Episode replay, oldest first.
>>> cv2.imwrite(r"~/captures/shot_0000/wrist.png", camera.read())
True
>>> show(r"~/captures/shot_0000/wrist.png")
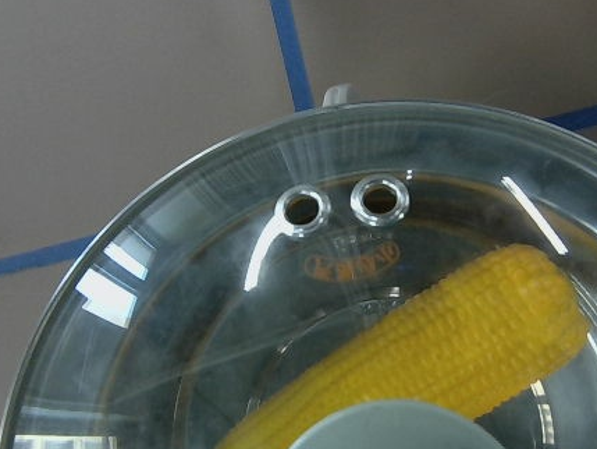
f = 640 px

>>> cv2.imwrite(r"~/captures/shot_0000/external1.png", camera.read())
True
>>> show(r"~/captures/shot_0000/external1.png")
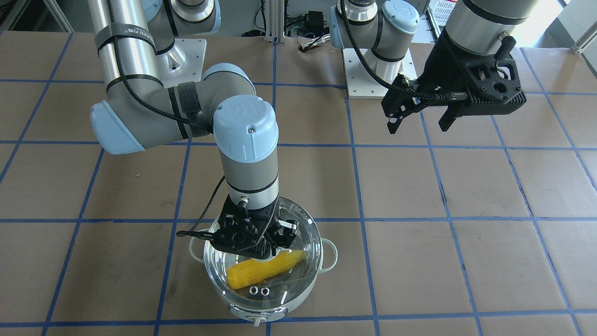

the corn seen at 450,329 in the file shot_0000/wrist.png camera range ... 22.7cm
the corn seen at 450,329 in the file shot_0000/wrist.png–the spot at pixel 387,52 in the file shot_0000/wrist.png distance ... 16.7cm
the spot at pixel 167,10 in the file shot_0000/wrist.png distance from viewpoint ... 35.6cm
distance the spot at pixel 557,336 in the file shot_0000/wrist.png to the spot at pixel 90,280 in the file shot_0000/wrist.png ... 16.0cm
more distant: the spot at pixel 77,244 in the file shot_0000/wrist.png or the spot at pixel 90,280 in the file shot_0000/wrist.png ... The spot at pixel 77,244 in the file shot_0000/wrist.png
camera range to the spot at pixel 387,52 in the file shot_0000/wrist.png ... 33.5cm
